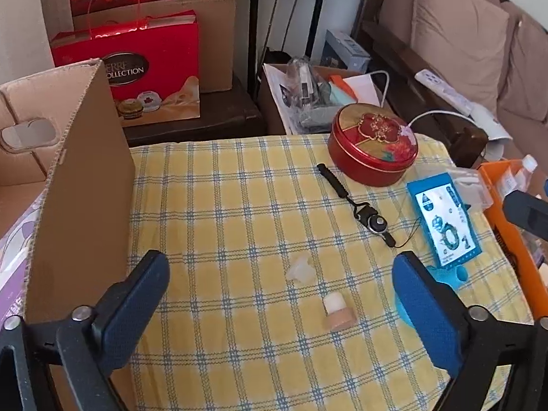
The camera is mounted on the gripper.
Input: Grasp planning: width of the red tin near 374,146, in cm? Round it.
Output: Around 11 centimetres, I'd say.
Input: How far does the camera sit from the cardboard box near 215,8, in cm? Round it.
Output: Close to 55 centimetres.
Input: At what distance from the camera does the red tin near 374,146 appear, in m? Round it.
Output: It's roughly 0.32 metres from the lens.
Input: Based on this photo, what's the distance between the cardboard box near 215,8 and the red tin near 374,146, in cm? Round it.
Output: That's roughly 48 centimetres.
